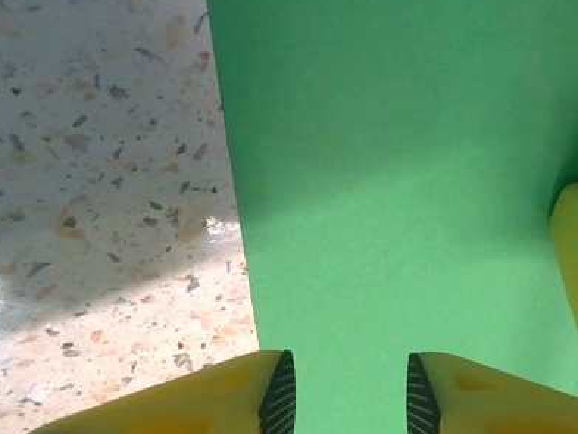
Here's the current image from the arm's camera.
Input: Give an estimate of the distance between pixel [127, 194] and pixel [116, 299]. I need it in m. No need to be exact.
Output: 0.02 meters
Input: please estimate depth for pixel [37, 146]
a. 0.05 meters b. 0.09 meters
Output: b.
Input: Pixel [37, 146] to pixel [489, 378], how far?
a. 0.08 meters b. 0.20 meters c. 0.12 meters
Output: a.
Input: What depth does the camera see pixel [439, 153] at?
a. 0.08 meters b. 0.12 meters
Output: b.
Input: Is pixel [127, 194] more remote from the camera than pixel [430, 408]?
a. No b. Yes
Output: b.
